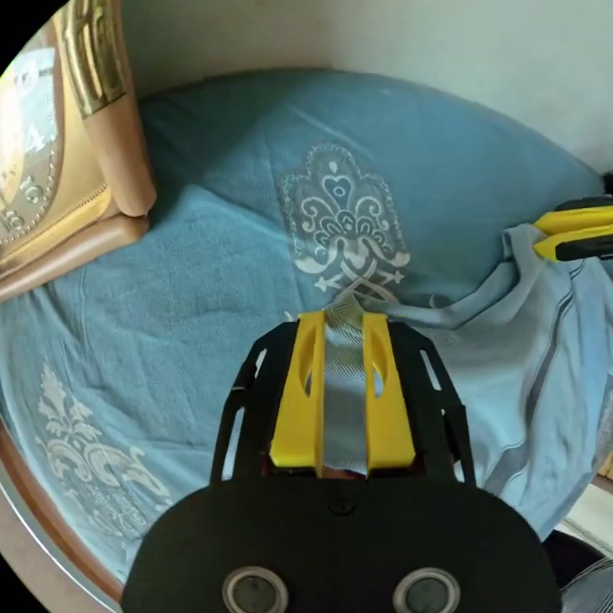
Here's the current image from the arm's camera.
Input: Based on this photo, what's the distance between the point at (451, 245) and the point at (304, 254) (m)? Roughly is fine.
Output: 0.14 meters
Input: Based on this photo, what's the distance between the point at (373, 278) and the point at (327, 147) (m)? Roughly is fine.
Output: 0.12 meters
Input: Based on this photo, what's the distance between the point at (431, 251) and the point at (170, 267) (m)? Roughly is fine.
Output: 0.23 meters
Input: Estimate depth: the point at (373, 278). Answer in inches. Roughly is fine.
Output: 8 inches
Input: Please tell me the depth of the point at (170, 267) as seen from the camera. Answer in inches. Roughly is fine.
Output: 7 inches
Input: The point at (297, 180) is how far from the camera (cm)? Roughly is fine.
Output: 18 centimeters
